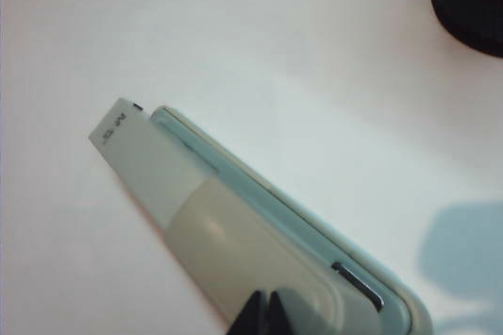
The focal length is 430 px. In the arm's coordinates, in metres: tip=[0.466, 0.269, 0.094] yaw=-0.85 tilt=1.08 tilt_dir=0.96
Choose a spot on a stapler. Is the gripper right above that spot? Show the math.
Stapler: at (253, 242)
Spot straight below the gripper: (284, 307)
Gap right in the picture: about -0.012 m
Gap up in the picture: about 0.017 m
Picture right, in the arm's axes = (cos(yaw), sin(yaw)) = (cos(-0.85), sin(-0.85)) = (0.660, -0.751)
Picture up, in the arm's axes = (-sin(yaw), cos(yaw)) = (0.751, 0.660)
Move = gap right * picture right + gap up * picture up = -0.012 * (0.660, -0.751) + 0.017 * (0.751, 0.660) = (0.005, 0.020) m
New position = tip + move = (0.466, 0.269) + (0.005, 0.020) = (0.471, 0.289) m
Distance to move = sqrt(0.005^2 + 0.020^2) = 0.021 m
Lined up (within 0.02 m)? 0.021 >= 0.02, so no
